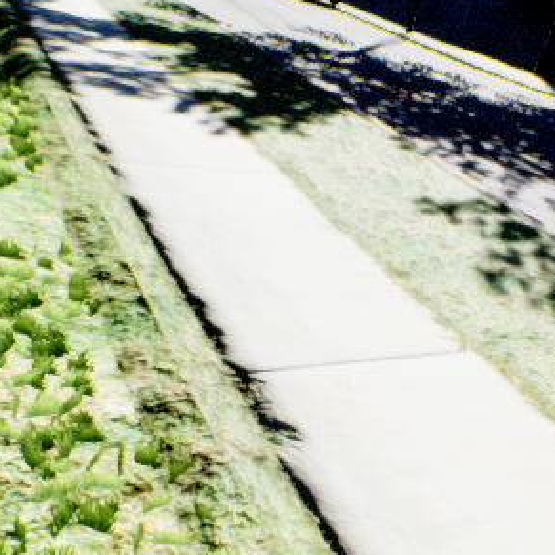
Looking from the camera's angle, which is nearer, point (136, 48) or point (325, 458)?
point (325, 458)

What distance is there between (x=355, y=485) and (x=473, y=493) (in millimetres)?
412

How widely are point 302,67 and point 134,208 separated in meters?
7.29

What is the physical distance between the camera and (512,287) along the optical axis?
11.6ft

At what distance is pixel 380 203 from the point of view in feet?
14.6

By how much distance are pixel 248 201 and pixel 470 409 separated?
2105 mm

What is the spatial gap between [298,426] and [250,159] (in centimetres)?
300

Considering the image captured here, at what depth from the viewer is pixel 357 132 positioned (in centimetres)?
633

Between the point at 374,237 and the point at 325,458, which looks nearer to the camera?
the point at 325,458

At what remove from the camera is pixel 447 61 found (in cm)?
1789

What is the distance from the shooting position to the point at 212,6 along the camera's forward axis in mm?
14740

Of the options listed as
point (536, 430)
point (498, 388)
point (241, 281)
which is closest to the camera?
point (536, 430)

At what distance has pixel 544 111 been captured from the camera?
12.8 meters

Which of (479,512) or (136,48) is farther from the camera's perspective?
(136,48)

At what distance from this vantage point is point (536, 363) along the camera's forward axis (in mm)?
2744

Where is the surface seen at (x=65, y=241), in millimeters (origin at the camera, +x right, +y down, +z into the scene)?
(-988, -154, 3215)

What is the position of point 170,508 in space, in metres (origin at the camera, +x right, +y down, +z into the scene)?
(-0.30, 0.68, 1.81)

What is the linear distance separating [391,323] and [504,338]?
599mm

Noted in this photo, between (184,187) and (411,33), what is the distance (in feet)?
69.7

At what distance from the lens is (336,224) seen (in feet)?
12.8

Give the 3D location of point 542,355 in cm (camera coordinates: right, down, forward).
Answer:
(131, 38, 282)

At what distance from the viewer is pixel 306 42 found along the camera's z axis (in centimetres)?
1306

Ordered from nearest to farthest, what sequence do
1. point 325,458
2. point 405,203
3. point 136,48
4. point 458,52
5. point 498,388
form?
point 325,458
point 498,388
point 405,203
point 136,48
point 458,52
